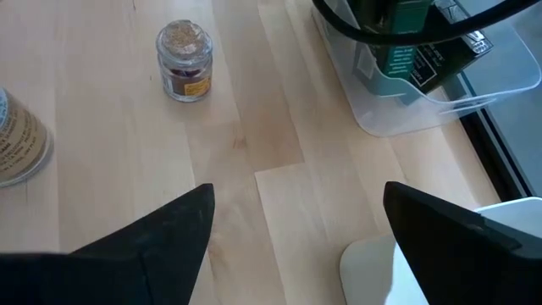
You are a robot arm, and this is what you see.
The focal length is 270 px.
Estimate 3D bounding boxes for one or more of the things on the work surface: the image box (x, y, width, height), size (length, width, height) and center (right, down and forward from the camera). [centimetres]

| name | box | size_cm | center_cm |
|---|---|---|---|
| small glass jar | [156, 20, 57, 83] | [3.7, 3.4, 6.0] | [-6.7, -6.6, 21.6] |

